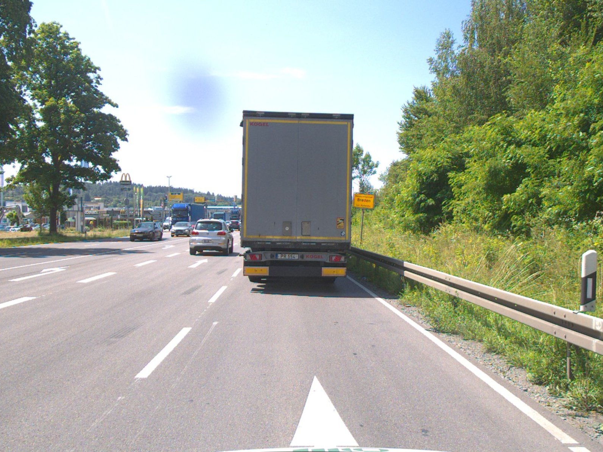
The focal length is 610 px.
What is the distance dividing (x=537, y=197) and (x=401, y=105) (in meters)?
40.1

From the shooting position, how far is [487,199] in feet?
75.1

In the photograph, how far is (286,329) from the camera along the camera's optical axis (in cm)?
911

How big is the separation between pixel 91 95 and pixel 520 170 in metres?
45.1

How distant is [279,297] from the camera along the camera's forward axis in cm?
1309

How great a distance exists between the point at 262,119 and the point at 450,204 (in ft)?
49.7

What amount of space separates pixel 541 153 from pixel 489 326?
10.8 m

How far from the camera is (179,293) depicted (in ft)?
43.7

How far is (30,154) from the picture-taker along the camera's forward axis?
168 feet

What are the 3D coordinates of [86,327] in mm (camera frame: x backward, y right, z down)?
(-9011, -3171, 1423)

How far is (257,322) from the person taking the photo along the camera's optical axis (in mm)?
9641

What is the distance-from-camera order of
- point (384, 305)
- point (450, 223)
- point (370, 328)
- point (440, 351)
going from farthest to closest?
1. point (450, 223)
2. point (384, 305)
3. point (370, 328)
4. point (440, 351)

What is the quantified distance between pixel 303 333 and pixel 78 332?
3.16m

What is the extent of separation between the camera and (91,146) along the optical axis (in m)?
52.9

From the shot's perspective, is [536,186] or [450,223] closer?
[536,186]

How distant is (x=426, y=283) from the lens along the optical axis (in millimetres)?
11660

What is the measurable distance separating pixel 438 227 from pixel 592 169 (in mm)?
14063

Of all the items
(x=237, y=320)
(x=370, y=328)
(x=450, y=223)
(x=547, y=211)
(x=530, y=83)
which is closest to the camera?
(x=370, y=328)

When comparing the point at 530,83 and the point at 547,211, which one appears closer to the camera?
the point at 547,211

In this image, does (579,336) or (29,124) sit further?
(29,124)

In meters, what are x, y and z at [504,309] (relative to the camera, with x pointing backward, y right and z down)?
(-7.59, 2.54, 1.00)

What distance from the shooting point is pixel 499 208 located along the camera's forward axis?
19.8 m

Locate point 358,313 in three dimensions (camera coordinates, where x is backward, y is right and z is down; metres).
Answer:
(-10.87, 1.03, 1.49)
